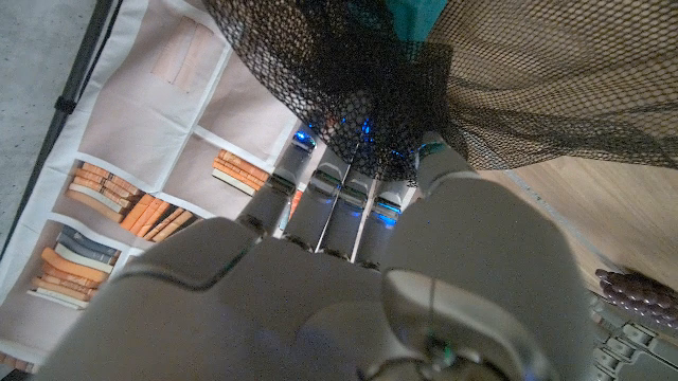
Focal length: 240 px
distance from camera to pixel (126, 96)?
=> about 19.2 in
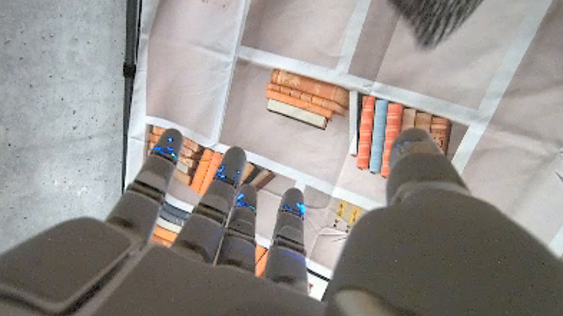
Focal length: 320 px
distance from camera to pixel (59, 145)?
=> about 25.6 in
